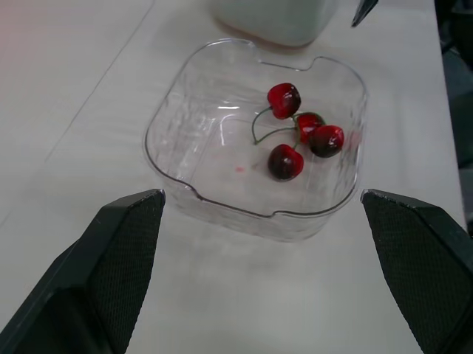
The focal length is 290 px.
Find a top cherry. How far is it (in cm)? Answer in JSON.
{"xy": [283, 96], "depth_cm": 26.1}
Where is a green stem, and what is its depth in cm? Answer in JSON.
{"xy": [261, 112], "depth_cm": 30.5}
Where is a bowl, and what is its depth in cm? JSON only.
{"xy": [211, 167], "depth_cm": 27.3}
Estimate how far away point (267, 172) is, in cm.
27.1
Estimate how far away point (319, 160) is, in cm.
27.8
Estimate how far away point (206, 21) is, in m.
0.381
